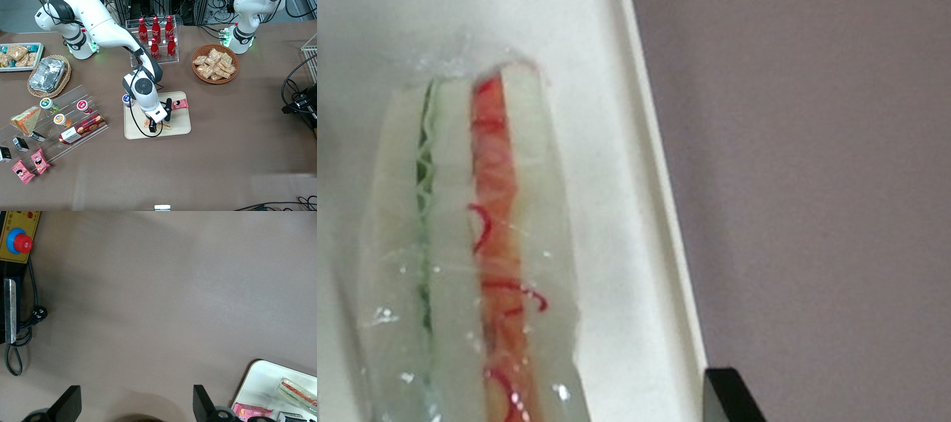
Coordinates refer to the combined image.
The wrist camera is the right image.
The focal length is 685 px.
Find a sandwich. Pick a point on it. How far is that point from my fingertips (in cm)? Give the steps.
Where the fingertips would meet: pixel (515, 377), depth ≈ 15.5 cm
Sandwich: pixel (480, 320), depth ≈ 15.0 cm
Forward = object depth - fingertip depth = 15.0 - 15.5 = -0.5 cm
Right of the fingertips ≈ -0.7 cm
Down from the fingertips ≈ -1.4 cm
Straight-line distance = √(forward² + right² + down²) = √((-0.5)² + (-0.7)² + (-1.4)²) = 1.6 cm
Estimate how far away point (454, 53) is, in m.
0.22
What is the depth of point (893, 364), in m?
0.25
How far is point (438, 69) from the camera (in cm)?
22.1
